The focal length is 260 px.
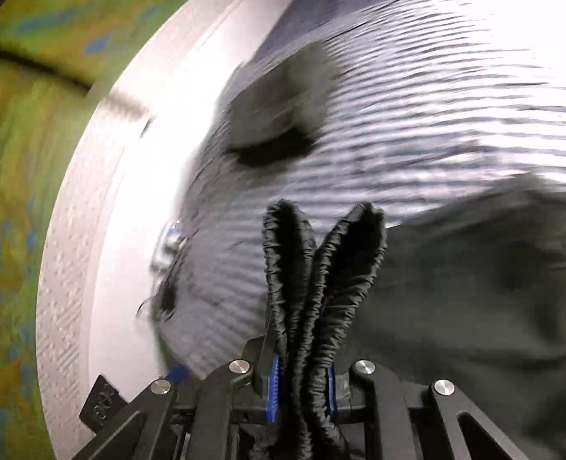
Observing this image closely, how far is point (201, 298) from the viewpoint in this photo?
1.636 ft

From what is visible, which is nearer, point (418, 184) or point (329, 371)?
point (329, 371)

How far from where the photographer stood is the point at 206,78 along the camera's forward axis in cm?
76.1

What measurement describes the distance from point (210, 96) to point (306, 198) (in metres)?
0.652

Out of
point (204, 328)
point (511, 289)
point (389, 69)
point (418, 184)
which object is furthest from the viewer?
point (204, 328)

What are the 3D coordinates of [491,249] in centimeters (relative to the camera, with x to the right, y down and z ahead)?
(19.7, 1.5, 18.7)

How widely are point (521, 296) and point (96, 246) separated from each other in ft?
2.602

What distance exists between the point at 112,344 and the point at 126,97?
68.6 cm

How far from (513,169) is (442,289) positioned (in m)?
0.152

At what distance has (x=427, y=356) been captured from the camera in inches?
7.81

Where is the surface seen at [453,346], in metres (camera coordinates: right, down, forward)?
(0.158, 0.106, 0.183)

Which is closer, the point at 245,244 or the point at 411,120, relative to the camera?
the point at 411,120

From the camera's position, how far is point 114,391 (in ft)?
0.827

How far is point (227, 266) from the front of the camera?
18.28 inches

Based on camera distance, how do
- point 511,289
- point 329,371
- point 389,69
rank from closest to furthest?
point 329,371 < point 511,289 < point 389,69

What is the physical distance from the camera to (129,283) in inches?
24.96

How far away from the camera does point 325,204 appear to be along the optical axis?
13.73 inches

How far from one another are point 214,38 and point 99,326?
1019 millimetres

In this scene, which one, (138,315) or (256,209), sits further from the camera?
(138,315)

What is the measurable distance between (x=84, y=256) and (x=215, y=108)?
62.3 centimetres

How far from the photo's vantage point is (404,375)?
0.205 metres

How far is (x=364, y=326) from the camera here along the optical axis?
0.255 m

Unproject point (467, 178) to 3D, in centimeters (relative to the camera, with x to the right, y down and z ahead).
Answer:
(19.4, -5.8, 21.9)
